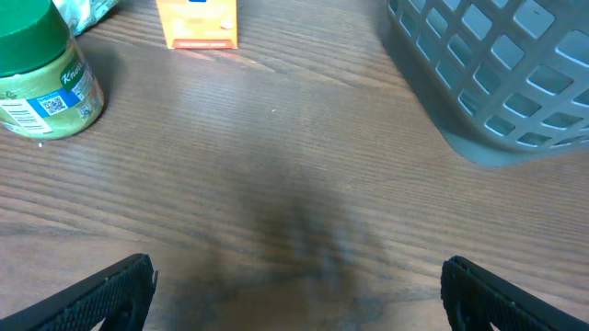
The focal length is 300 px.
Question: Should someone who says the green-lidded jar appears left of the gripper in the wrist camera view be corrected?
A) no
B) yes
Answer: A

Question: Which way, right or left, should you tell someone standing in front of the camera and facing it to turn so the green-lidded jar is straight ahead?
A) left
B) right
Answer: B

